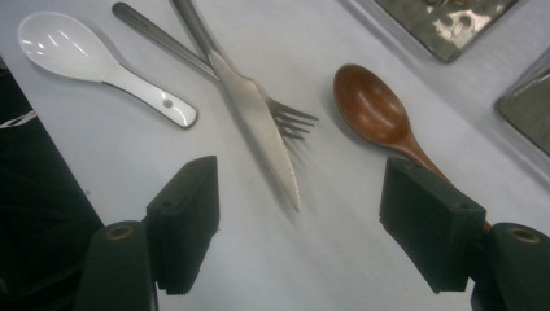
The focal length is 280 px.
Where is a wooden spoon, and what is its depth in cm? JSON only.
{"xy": [371, 106], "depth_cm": 19.0}
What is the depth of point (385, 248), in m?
0.181
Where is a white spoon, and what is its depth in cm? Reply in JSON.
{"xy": [61, 46], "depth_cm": 19.9}
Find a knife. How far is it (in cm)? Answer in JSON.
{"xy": [243, 91], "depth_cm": 19.6}
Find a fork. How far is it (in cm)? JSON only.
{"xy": [289, 118], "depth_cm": 20.3}
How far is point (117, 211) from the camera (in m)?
0.182
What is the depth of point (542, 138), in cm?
20.0
